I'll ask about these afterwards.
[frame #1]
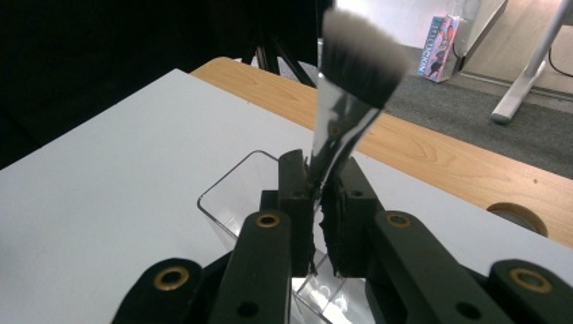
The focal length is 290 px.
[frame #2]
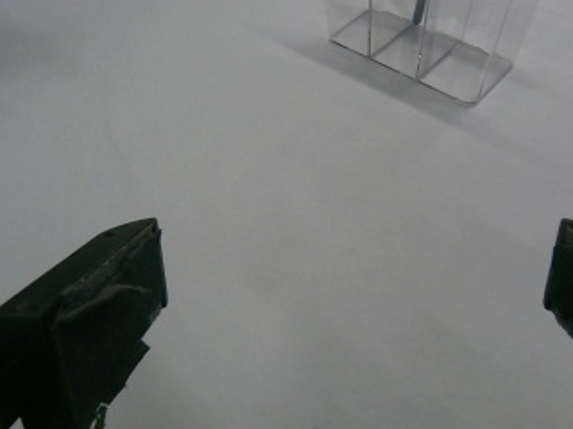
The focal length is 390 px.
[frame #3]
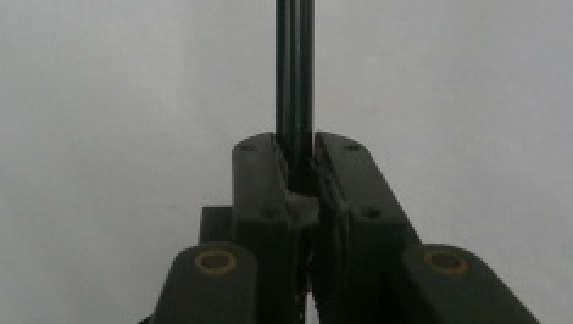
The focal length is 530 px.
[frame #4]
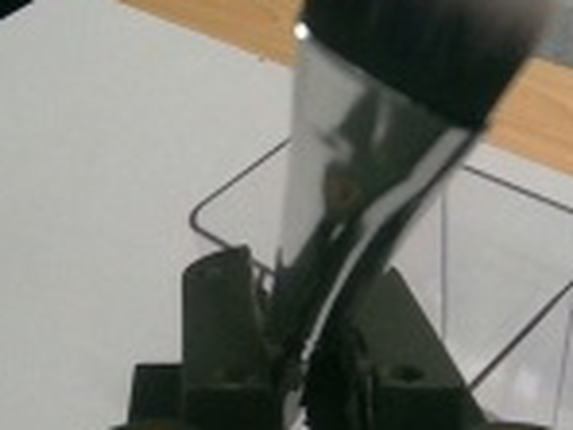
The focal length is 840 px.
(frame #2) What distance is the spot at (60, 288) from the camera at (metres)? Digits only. 0.06
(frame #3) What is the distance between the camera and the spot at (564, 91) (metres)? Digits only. 0.16
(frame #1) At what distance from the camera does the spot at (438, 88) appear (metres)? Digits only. 1.48
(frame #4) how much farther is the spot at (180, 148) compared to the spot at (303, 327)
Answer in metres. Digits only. 0.35
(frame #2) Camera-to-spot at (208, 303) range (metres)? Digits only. 0.20
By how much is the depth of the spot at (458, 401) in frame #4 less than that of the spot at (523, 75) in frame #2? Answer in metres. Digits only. 0.17
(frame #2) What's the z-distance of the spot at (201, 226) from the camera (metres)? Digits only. 0.22
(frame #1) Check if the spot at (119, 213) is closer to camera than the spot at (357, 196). No
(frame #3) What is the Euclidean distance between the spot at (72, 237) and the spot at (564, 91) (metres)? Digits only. 0.16
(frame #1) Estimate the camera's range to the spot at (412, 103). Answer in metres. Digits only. 1.44
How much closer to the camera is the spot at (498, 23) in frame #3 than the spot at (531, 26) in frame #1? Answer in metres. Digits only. 1.57
